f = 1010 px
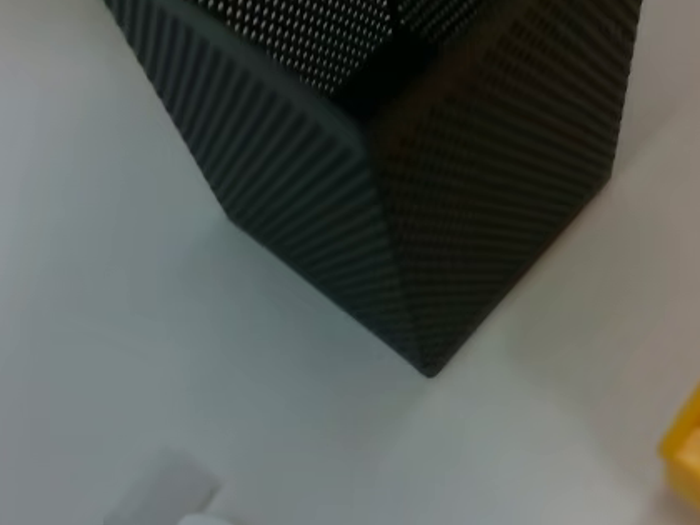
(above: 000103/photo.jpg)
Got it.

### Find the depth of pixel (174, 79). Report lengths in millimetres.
around 191 mm

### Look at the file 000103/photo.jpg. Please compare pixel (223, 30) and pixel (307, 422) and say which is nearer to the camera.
pixel (223, 30)

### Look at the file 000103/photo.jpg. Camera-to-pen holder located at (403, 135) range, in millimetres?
around 154 mm

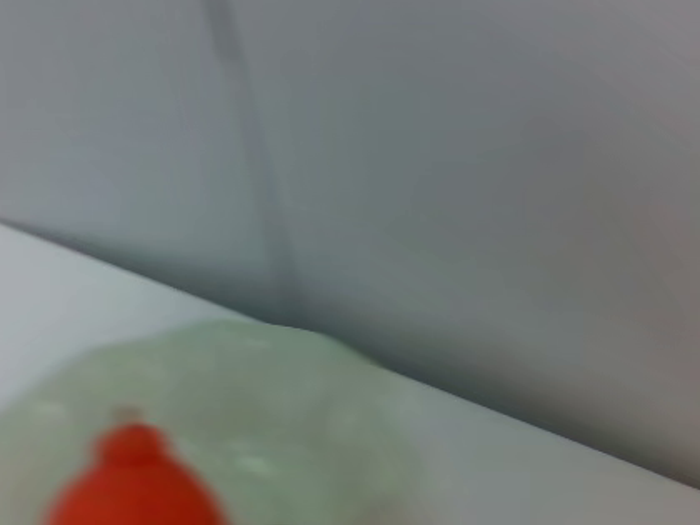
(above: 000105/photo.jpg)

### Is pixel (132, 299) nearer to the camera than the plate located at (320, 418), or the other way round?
the plate located at (320, 418)

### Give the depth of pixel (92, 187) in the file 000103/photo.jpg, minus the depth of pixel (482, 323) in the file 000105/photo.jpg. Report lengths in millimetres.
-276 mm

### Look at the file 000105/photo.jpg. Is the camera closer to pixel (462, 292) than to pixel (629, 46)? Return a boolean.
false

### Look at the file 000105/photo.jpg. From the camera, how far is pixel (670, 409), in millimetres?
around 491 mm

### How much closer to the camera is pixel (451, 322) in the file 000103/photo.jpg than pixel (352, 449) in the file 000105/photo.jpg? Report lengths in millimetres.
292 mm

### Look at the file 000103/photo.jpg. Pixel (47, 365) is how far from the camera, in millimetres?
around 251 mm

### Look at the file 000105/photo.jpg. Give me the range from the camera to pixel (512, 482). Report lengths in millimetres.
around 491 mm

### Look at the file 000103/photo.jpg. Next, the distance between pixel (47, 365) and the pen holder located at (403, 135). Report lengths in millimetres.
around 135 mm

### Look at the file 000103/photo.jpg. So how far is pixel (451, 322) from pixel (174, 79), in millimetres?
around 80 mm

